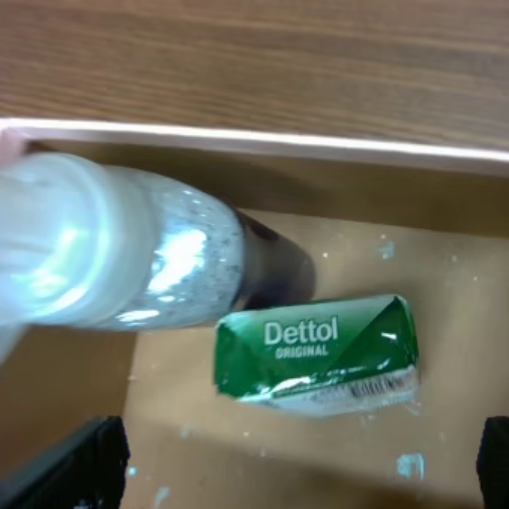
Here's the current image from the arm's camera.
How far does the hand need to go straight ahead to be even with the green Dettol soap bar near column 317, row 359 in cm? Approx. 4.3 centimetres.
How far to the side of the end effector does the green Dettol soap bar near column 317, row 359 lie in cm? Right: 0.6 centimetres.
